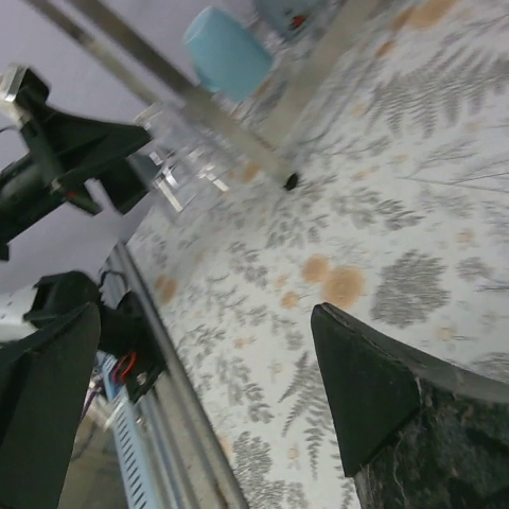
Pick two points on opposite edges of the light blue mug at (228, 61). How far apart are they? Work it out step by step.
True size ≈ 11.5 cm
Edges: (190, 25), (257, 87)
Size in pixels = √((257 - 190)² + (87 - 25)²) = 91 px
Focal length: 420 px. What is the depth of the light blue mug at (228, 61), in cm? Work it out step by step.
Distance = focal length · true size / size in pixels = 420 · 11.5 / 91 = 53.1 cm
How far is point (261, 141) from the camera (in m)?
0.446
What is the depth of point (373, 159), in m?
0.394
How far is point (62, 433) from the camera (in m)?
0.109
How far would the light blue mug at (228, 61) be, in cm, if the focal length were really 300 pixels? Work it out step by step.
Distance = focal length · true size / size in pixels = 300 · 11.5 / 91 = 37.9 cm
